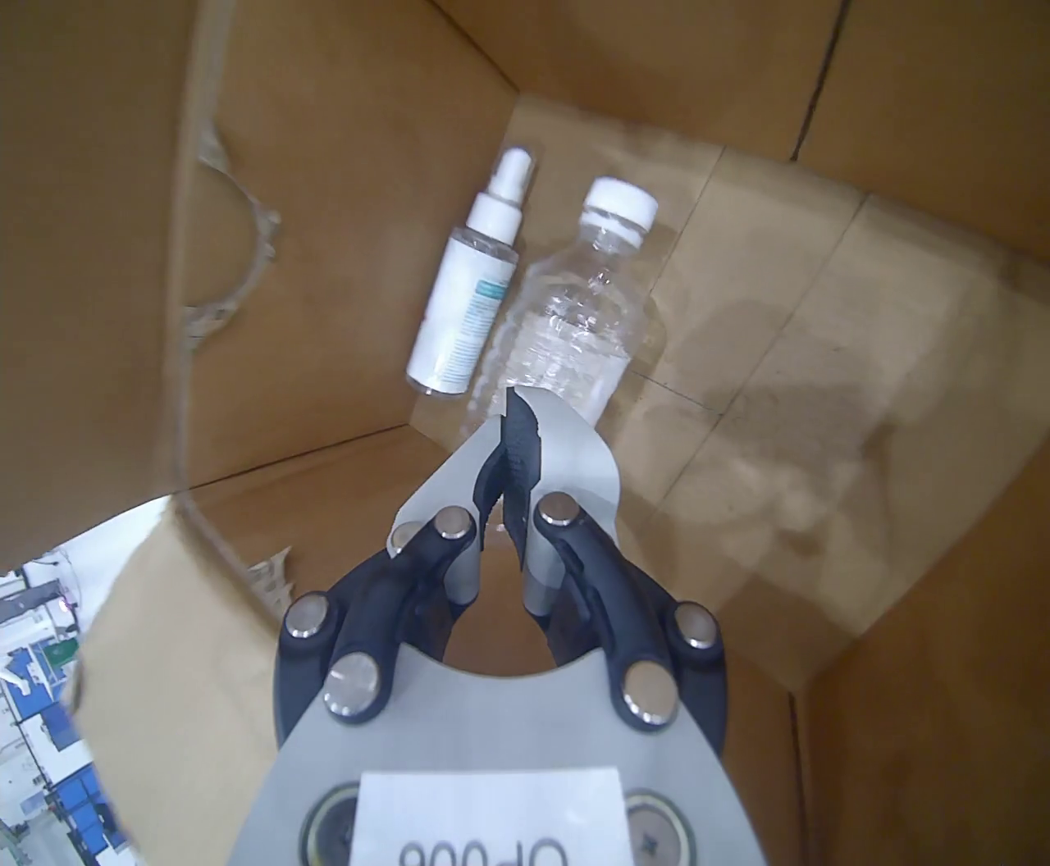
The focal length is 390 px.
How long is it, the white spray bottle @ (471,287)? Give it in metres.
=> I'd guess 0.139 metres.
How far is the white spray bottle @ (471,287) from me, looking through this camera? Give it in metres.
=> About 0.210 metres.
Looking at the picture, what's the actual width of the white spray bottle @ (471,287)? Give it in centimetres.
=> roughly 3.9 centimetres
